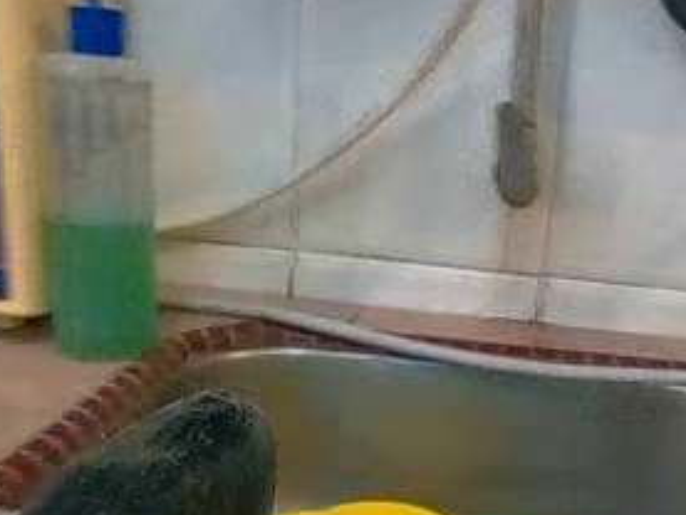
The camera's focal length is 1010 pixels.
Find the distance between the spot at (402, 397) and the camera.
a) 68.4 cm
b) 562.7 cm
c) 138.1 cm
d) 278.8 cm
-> a) 68.4 cm
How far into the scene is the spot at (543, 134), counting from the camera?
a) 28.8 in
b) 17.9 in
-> a) 28.8 in
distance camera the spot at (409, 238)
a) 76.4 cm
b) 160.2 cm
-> a) 76.4 cm
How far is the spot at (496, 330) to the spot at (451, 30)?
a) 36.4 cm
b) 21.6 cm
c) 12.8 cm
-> b) 21.6 cm
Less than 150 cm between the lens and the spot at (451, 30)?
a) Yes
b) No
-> a) Yes
